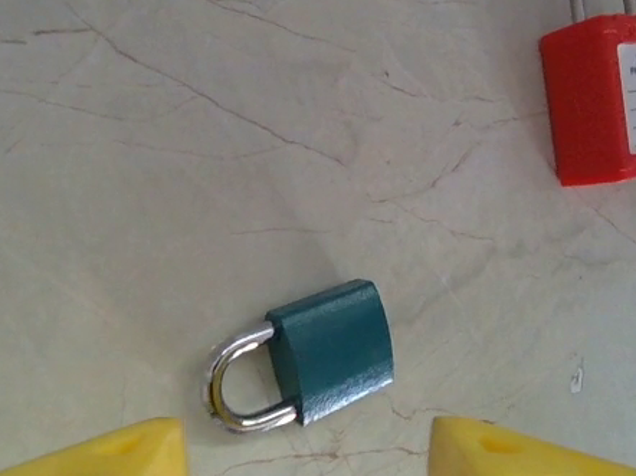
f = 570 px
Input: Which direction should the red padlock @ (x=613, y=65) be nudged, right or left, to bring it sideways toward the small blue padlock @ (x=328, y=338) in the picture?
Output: left
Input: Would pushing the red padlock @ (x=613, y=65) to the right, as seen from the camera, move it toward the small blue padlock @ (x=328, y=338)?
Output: no
